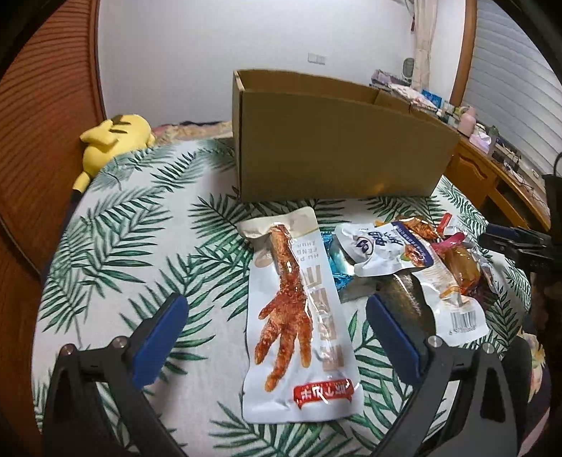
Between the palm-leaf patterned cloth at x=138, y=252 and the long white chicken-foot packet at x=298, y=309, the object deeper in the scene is the palm-leaf patterned cloth.
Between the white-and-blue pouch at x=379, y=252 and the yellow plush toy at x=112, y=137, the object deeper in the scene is the yellow plush toy.
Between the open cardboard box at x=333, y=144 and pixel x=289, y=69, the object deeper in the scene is pixel x=289, y=69.
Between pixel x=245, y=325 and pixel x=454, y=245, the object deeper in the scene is pixel x=454, y=245.
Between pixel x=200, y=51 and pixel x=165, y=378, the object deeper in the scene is pixel x=200, y=51.
